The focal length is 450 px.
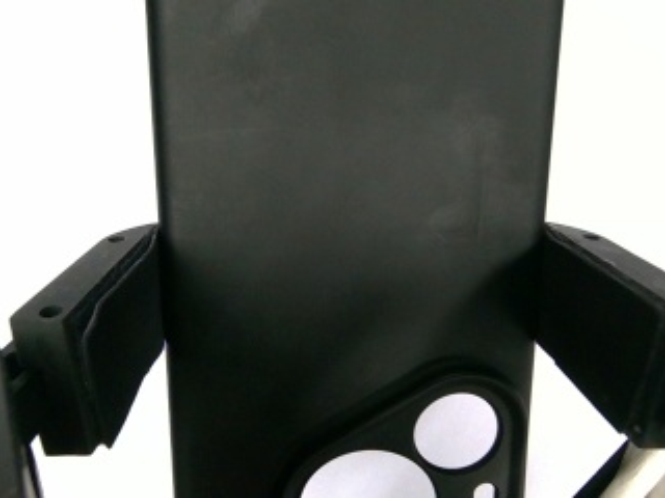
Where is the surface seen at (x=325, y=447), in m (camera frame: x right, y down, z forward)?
(-0.001, 0.037, 0.085)

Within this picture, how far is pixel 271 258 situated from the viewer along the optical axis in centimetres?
8.1

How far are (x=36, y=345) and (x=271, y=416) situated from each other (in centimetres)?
4.2

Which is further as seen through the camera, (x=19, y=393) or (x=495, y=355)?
(x=495, y=355)

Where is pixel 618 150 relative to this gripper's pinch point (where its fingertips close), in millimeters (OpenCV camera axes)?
(108, -42, 72)

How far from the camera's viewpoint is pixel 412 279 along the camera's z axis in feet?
0.271

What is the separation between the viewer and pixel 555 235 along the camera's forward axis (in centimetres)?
8.5

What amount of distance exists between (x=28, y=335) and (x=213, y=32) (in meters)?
0.055

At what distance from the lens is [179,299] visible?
0.083 meters

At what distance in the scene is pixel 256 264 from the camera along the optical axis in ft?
0.265

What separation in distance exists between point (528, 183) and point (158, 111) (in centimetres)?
6.7

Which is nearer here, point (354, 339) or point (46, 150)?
point (354, 339)

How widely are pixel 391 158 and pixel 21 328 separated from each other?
0.063 m

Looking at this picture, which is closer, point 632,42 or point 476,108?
point 476,108

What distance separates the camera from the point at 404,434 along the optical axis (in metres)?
0.087

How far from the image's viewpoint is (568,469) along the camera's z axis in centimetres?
19.7

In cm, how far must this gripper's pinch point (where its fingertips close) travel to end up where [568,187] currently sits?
11.7

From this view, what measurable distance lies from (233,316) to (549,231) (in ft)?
0.201

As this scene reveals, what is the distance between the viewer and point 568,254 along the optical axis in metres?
0.080

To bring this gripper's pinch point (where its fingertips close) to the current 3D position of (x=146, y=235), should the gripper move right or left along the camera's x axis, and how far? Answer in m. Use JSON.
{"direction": "left", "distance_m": 0.042}

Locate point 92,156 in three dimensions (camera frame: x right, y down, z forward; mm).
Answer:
(-92, -36, 170)

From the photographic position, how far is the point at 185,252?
8.1 centimetres

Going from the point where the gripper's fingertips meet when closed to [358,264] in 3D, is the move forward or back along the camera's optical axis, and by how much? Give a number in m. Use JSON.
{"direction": "back", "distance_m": 0.030}

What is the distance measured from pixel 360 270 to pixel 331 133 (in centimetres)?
2.5

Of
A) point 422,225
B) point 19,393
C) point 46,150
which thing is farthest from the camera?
point 46,150

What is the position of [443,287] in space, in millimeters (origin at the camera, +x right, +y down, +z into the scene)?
(20, 7, 84)

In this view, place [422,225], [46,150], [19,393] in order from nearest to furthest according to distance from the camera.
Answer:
[19,393], [422,225], [46,150]
